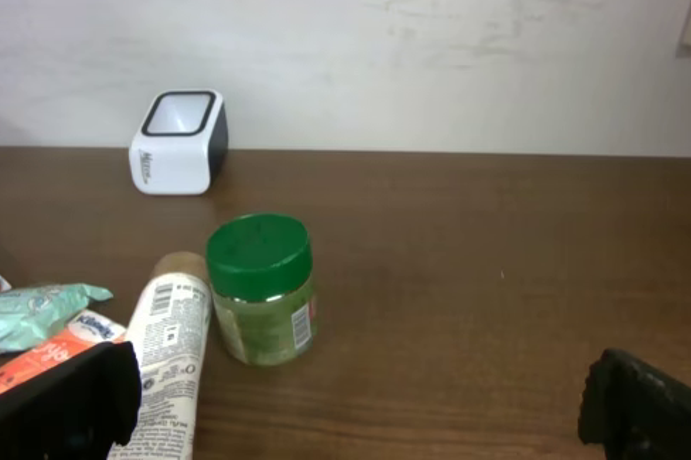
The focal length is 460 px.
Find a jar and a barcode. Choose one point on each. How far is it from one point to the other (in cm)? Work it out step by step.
Jar: pixel (259, 246), depth: about 28.6 cm
Barcode: pixel (299, 317), depth: about 29.6 cm
Gap across the image: about 5.2 cm
Depth gap = 29.6 - 28.6 = 1.0 cm
Distance = sqrt(gap across the image^2 + depth gap^2) = sqrt(5.2^2 + 1.0^2) = 5.3 cm
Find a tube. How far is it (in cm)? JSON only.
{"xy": [170, 317], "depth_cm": 28.8}
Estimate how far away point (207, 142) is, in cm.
50.7
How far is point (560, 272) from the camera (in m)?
0.394
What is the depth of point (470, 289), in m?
0.377
